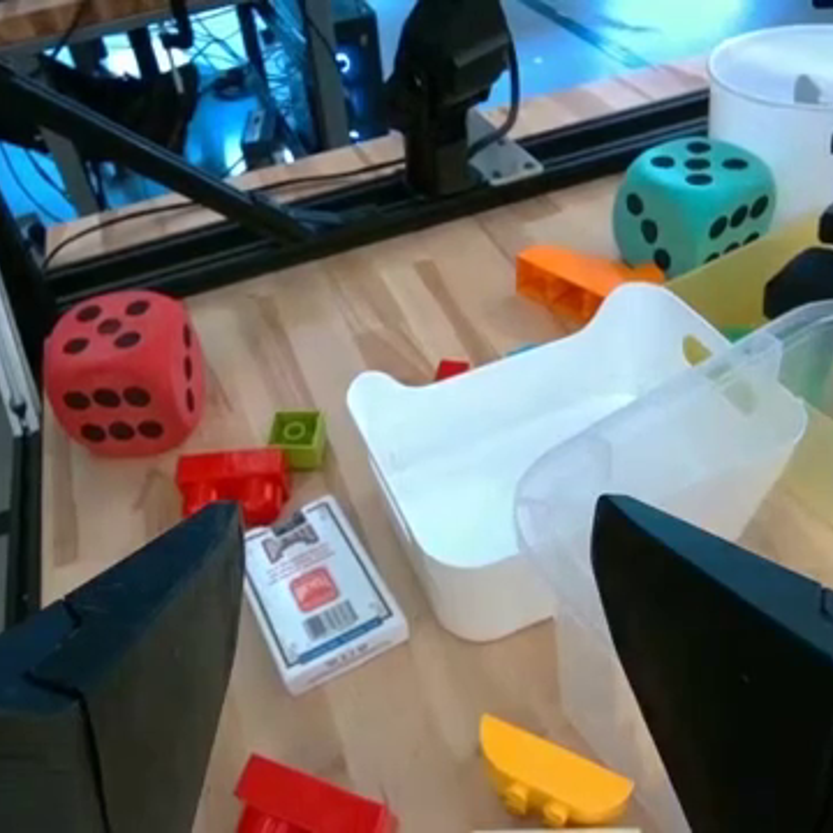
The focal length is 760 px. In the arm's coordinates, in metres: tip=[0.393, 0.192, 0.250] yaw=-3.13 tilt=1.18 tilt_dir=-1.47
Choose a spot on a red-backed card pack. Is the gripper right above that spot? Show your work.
Red-backed card pack: at (318, 593)
Where the gripper would land: below the image
Gap right in the image ~ -0.084 m
Gap up in the image ~ 0.150 m
Image right, in the arm's axes = (cos(yaw), sin(yaw)) = (cos(-3.13), sin(-3.13)) = (-1.000, -0.012)
Image up, in the arm's axes = (-sin(yaw), cos(yaw)) = (0.012, -1.000)
Move = gap right * image right + gap up * image up = -0.084 * (-1.000, -0.012) + 0.150 * (0.012, -1.000) = (0.086, -0.149) m
Goal = tip + move = (0.393, 0.192) + (0.086, -0.149) = (0.479, 0.043) m
Length of the move = sqrt(0.086**2 + (-0.149)**2) = 0.172 m
Lined up (within 0.02 m)? 0.172 >= 0.02, so no
